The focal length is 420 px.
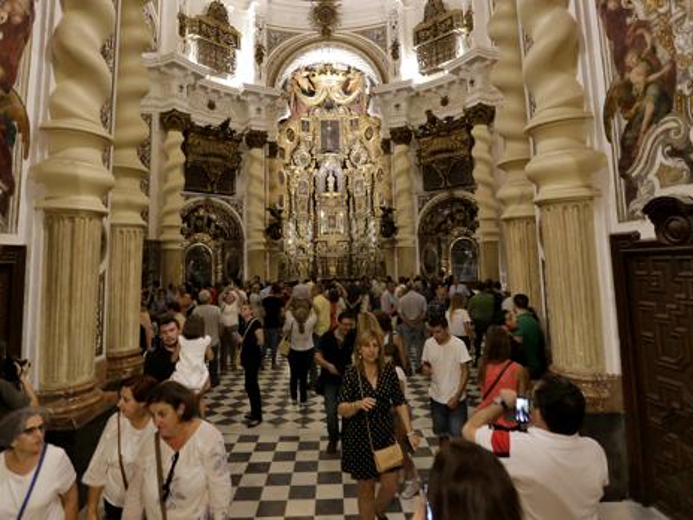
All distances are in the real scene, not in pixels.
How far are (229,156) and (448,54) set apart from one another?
8098 mm

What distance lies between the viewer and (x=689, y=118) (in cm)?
264

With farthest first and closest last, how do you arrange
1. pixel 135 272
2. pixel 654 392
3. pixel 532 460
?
pixel 135 272
pixel 654 392
pixel 532 460

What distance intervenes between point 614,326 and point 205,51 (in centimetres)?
1453

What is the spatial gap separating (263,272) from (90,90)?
1191 centimetres

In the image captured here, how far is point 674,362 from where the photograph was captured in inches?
111

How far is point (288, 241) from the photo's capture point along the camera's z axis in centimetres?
1738

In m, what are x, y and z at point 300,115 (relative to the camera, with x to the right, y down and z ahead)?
(-1.98, -6.21, 18.19)

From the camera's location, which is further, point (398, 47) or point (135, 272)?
point (398, 47)

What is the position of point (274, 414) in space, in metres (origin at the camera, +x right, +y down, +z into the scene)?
(-0.94, 1.99, 5.43)

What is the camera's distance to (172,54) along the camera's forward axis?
1236 cm

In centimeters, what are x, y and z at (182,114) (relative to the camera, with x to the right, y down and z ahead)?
(-493, -438, 1264)

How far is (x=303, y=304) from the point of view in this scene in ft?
17.2

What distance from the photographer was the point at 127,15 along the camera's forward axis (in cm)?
457

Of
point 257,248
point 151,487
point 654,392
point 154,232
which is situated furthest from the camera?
point 257,248

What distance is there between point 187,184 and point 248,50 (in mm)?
5736

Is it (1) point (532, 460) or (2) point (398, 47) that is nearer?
(1) point (532, 460)

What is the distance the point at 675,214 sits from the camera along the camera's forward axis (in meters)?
2.68

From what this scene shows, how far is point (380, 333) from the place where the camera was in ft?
8.93

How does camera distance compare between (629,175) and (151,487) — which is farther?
(629,175)

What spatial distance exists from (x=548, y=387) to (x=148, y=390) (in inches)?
75.9

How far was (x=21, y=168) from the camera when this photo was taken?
3002 millimetres

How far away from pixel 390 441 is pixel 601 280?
2.14m
